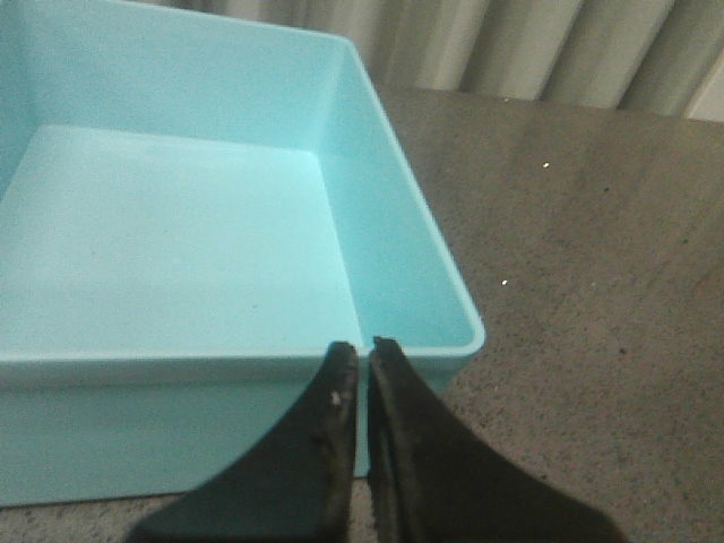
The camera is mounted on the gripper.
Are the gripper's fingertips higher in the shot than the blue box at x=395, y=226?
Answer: No.
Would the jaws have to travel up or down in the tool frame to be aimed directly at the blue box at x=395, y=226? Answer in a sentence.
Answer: For pointing at the blue box at x=395, y=226, the required vertical shift in the gripper frame is down.
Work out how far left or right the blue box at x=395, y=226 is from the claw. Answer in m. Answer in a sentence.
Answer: The lateral offset of the blue box at x=395, y=226 from the gripper fingertips is 0.021 m right.
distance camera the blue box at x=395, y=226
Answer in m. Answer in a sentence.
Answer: The distance from the camera to the blue box at x=395, y=226 is 0.309 m.
